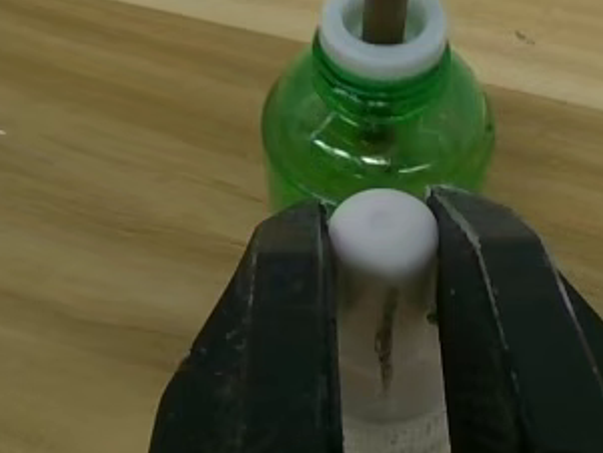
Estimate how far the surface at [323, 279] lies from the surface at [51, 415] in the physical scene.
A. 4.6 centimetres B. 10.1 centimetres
B.
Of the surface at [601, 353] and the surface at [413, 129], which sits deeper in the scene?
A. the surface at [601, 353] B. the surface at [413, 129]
B.
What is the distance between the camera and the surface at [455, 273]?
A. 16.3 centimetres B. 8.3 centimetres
B.
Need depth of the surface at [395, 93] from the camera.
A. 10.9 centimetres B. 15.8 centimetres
A.
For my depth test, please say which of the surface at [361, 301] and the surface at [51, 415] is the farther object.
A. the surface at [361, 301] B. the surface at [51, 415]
B.
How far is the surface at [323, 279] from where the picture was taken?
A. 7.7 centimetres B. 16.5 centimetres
A.
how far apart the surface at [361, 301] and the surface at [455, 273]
1.4 centimetres
